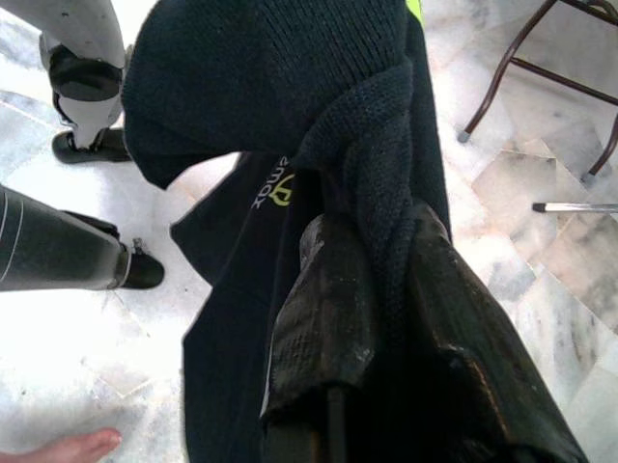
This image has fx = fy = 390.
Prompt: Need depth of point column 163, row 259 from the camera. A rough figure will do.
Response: ~30 inches

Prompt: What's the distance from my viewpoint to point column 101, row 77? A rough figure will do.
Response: ~16 inches

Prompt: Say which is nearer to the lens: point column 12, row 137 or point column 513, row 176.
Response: point column 12, row 137

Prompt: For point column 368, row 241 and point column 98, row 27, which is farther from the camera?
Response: point column 98, row 27

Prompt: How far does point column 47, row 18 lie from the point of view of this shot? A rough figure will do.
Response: ~13 inches

